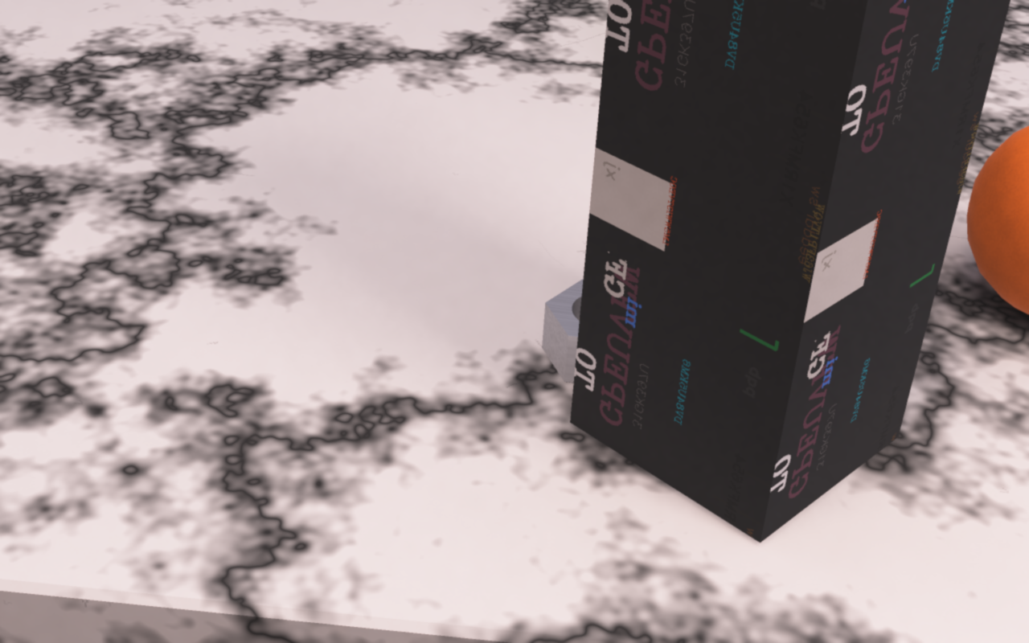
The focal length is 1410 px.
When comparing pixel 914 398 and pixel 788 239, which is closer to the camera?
pixel 788 239

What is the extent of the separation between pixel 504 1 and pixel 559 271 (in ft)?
0.809

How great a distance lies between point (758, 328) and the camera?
0.340m

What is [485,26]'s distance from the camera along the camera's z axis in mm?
652

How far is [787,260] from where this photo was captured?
32.6 centimetres

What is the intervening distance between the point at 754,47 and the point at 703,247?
5.4 centimetres

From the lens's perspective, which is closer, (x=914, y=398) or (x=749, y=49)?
(x=749, y=49)

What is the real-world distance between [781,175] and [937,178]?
0.178ft

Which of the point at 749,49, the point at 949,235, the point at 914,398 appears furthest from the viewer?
the point at 914,398

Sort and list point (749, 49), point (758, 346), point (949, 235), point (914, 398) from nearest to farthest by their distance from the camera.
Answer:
point (749, 49) < point (758, 346) < point (949, 235) < point (914, 398)

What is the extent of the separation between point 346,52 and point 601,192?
0.945 feet

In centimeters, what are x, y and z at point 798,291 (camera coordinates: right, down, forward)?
(6.6, -0.7, 32.7)

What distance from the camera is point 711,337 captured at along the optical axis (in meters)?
0.353

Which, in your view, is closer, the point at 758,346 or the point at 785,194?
the point at 785,194

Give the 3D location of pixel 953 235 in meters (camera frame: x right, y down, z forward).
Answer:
(0.159, -0.031, 0.511)

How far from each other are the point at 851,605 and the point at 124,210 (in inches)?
11.26

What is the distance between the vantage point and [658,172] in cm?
34.5

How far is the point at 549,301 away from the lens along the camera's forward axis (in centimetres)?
42.9

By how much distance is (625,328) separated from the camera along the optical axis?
37.4 cm

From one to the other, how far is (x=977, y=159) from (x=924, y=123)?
9.86 inches

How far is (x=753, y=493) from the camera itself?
1.190 ft

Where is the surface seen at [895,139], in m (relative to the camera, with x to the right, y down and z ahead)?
(0.087, -0.042, 0.322)

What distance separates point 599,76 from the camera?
61.2 cm
